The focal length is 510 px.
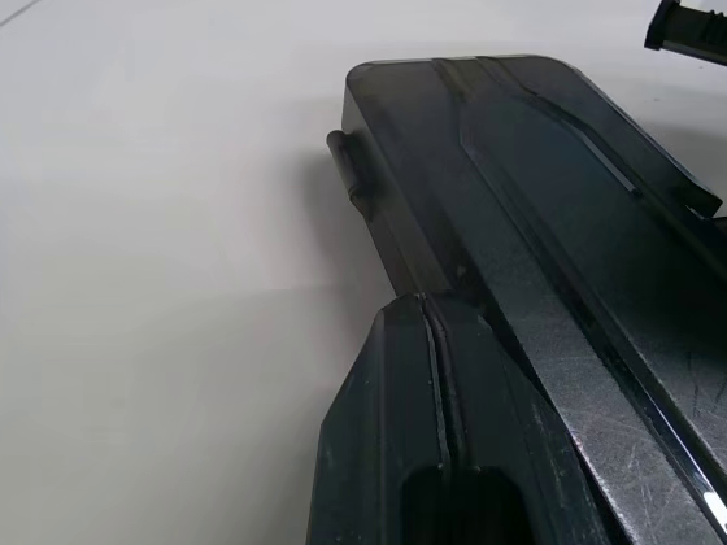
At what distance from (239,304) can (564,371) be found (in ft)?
0.253

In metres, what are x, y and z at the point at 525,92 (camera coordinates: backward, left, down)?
(-0.140, -0.045, -0.050)

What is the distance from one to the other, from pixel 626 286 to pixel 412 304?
0.043 meters

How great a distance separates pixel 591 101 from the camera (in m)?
0.141

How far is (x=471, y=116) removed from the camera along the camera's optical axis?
13.1 cm

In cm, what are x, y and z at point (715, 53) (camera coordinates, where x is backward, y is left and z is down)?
(-15.9, -11.3, -7.0)

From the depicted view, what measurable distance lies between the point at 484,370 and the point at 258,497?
0.054 meters

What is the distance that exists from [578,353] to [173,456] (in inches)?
3.11

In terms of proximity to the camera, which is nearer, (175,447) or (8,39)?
(175,447)

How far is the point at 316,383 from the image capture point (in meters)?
0.113

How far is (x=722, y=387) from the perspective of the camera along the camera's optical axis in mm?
83

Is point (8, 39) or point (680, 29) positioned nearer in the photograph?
point (680, 29)

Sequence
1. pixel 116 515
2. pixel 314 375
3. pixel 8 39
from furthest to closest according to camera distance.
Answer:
pixel 8 39 > pixel 314 375 > pixel 116 515

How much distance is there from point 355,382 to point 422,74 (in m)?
0.100

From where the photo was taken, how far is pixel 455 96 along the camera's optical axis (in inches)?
5.39

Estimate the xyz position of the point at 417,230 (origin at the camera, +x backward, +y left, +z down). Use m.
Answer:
(-0.101, -0.011, -0.008)

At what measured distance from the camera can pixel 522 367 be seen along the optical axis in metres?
0.081

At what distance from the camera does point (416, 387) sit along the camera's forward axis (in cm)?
6.7

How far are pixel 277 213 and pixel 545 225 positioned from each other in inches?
2.99

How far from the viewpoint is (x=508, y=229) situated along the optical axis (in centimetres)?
10.3

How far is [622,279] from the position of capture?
97 mm

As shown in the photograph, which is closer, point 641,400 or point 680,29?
point 641,400

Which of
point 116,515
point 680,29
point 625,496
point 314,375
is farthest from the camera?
point 680,29
